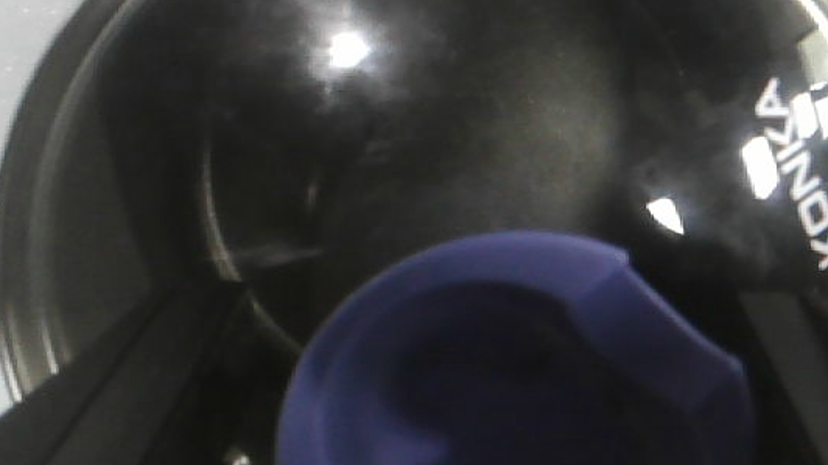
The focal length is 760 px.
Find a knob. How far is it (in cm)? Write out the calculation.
Position in the image: (522, 412)
Edges: (284, 403), (750, 403)
Apparent size = 750 − 284 = 466 px
Real size ≈ 5.8 cm
Distance = focal length × real size / apparent size = 760 × 5.8 / 466 = 9.5 cm
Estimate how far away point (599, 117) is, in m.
0.222
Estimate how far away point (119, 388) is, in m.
0.085
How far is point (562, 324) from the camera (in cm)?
9.5
